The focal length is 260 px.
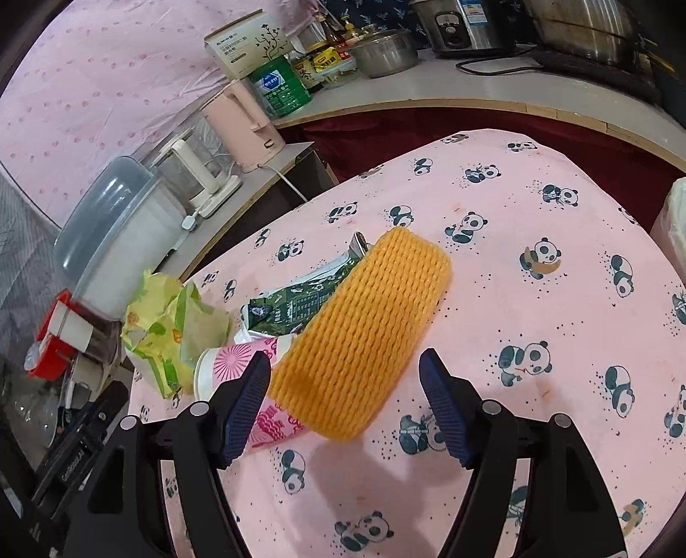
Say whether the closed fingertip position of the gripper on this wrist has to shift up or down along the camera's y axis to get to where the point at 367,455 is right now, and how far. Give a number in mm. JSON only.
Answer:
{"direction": "down", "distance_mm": 65}

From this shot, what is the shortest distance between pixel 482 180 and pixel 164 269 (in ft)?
2.221

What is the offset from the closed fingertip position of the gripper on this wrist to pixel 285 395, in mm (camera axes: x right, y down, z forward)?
(-34, 22, 8)

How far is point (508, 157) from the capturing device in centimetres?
21.2

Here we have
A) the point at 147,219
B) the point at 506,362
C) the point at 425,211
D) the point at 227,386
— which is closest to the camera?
the point at 227,386

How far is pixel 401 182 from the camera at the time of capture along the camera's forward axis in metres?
0.268

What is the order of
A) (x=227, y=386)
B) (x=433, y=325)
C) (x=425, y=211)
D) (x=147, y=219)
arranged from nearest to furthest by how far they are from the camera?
(x=227, y=386)
(x=433, y=325)
(x=425, y=211)
(x=147, y=219)

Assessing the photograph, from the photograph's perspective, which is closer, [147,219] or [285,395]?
[285,395]

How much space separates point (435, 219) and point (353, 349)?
13.9 cm

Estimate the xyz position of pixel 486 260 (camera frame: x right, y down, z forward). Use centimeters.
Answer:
(10.3, -2.1, 17.4)

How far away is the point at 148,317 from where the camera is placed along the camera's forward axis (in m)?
0.234

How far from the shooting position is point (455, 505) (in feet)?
0.325

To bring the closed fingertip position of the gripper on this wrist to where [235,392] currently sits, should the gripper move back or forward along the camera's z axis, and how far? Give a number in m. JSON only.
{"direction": "back", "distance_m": 0.046}

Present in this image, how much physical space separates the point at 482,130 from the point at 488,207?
16.7 centimetres

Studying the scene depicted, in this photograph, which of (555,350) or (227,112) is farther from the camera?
(227,112)

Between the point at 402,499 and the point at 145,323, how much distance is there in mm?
297

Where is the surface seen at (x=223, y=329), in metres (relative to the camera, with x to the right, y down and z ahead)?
(-0.120, 0.040, 0.242)

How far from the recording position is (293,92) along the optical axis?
0.607 meters

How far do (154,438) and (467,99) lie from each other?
0.450m

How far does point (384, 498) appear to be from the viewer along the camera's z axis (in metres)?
0.118

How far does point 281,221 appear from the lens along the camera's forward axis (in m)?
0.339

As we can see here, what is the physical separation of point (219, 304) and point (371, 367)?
0.235 metres

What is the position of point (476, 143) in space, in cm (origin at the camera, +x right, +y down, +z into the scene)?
(15.2, -16.7, 24.6)

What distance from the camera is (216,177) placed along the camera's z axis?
58.5 centimetres

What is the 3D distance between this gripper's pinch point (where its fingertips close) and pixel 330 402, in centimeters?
2.9

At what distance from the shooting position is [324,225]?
28.6 cm

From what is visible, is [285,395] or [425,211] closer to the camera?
[285,395]
